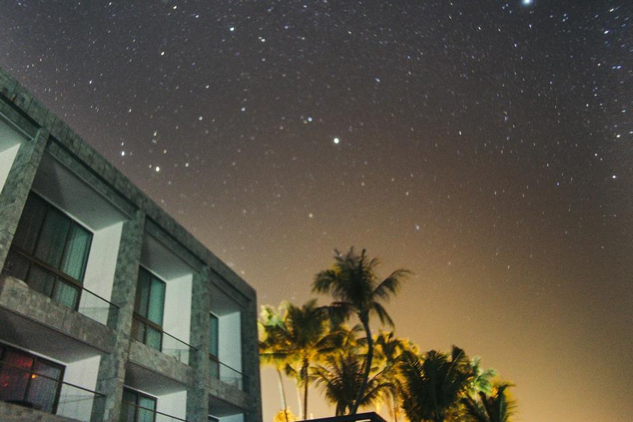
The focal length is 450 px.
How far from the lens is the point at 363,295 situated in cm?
2179

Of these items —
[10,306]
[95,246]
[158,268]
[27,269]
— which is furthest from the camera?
[158,268]

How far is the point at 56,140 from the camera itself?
11.5 metres

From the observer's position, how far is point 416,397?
1933 centimetres

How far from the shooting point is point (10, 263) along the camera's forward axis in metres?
11.3

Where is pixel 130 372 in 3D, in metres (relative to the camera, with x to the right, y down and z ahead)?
(-5.63, 4.87, 13.44)

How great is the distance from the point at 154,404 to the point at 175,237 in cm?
572

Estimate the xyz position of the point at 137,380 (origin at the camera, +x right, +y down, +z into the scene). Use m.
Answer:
(-5.63, 5.31, 14.00)

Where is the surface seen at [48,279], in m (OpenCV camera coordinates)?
(-7.65, 1.97, 12.42)

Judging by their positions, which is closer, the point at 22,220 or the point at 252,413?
the point at 22,220

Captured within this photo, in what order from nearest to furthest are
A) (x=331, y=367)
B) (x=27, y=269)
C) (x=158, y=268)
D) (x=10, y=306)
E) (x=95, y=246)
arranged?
(x=10, y=306), (x=27, y=269), (x=95, y=246), (x=158, y=268), (x=331, y=367)

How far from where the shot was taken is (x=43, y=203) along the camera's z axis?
1297 centimetres

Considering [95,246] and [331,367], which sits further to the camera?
[331,367]

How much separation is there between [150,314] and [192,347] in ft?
7.01

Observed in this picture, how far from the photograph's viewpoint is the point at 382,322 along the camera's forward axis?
71.7ft

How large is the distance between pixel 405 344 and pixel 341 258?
9.11 meters

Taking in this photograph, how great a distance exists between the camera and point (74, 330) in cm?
1089

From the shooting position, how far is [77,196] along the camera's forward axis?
13.1 metres

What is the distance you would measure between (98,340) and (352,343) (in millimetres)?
16378

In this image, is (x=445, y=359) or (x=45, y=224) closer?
(x=45, y=224)

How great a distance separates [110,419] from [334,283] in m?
13.0

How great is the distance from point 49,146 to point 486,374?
32.4 m

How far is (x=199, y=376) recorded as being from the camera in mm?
15161
